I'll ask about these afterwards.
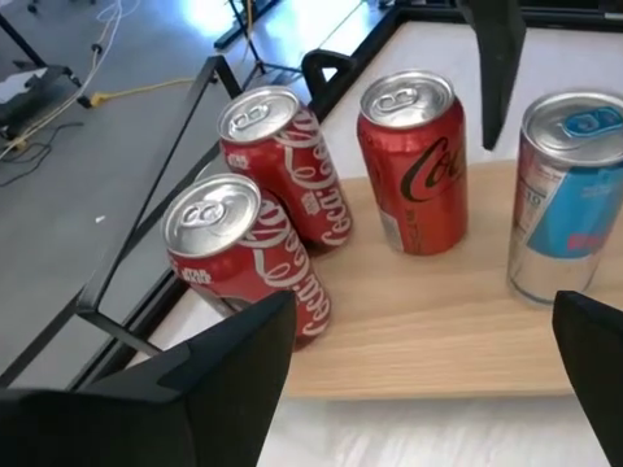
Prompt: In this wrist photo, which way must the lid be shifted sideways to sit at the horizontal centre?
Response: left

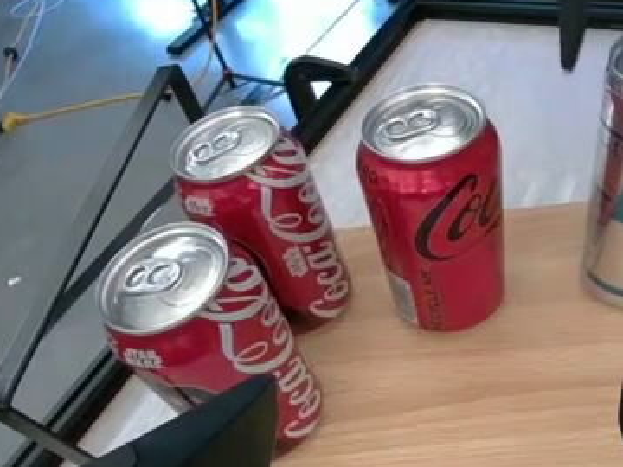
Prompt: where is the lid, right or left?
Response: left

